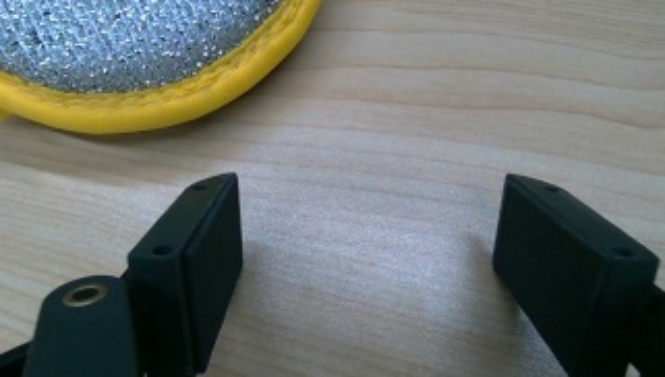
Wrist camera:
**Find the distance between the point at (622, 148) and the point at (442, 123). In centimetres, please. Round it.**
From the point at (622, 148) to the point at (442, 123) it is 5 centimetres.

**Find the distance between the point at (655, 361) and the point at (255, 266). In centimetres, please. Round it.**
From the point at (655, 361) to the point at (255, 266) it is 8 centimetres.

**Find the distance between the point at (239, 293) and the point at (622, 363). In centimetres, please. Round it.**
From the point at (239, 293) to the point at (622, 363) it is 8 centimetres.

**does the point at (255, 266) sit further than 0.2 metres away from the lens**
No

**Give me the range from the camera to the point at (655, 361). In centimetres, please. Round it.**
From the viewpoint of this photo, the point at (655, 361) is 6 centimetres away.

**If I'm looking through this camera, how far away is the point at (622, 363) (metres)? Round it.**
The distance from the camera to the point at (622, 363) is 0.07 metres.

